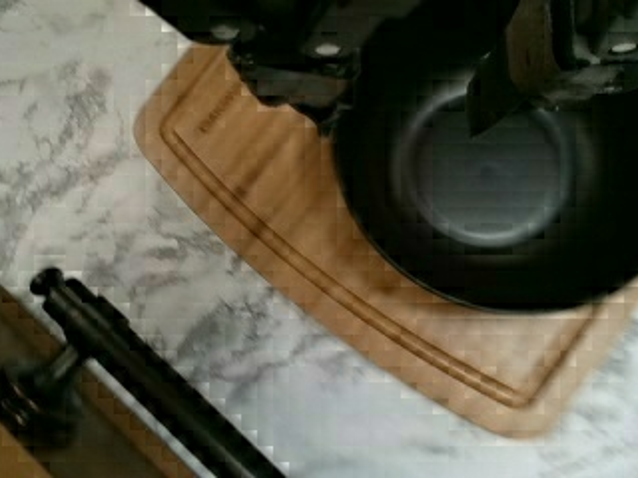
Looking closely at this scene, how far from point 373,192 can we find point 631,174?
0.431 ft

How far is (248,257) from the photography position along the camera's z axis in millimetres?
359

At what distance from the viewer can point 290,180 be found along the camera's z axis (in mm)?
364

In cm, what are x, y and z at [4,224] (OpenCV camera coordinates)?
(-20.5, -1.0, 39.5)

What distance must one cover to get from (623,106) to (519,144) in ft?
0.18

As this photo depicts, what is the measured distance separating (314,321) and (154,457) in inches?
4.71

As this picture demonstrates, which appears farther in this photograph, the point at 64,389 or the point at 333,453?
the point at 333,453

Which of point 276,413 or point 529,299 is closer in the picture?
point 529,299

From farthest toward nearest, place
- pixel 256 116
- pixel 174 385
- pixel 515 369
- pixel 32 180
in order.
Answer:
pixel 32 180
pixel 256 116
pixel 515 369
pixel 174 385

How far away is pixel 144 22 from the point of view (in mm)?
406

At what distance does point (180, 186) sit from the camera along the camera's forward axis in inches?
14.48

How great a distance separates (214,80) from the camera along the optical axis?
37.5 centimetres

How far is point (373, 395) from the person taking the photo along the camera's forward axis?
1.179ft

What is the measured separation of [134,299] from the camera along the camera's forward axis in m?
0.38

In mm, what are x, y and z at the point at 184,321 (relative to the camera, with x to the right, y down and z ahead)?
(-83, 51, 375)

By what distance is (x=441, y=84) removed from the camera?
0.36 metres

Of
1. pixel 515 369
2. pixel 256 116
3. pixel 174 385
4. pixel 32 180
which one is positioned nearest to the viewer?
pixel 174 385

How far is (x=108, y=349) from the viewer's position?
0.947 feet

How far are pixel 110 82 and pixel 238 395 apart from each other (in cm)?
22.0

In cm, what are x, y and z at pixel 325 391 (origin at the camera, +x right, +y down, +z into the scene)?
(0.4, 8.9, 36.2)

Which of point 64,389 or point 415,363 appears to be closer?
point 64,389

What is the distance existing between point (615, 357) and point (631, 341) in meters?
0.01

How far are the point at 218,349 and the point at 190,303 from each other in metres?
0.03
